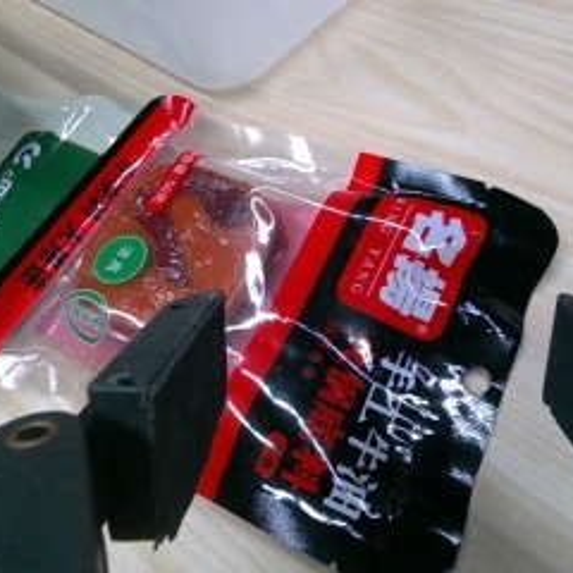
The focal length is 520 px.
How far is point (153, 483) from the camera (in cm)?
6.7
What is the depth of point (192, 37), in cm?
18.4
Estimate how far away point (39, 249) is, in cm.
16.9
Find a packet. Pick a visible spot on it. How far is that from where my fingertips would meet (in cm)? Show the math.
Where the fingertips would meet: at (377, 316), depth ≈ 11.2 cm
Packet: at (376, 259), depth ≈ 14.7 cm
Forward = object depth - fingertip depth = 14.7 - 11.2 = 3.5 cm
Right of the fingertips ≈ 0.2 cm
Down from the fingertips ≈ -1.4 cm
Straight-line distance = sqrt(forward^2 + right^2 + down^2) = sqrt(3.5^2 + 0.2^2 + (-1.4)^2) = 3.8 cm
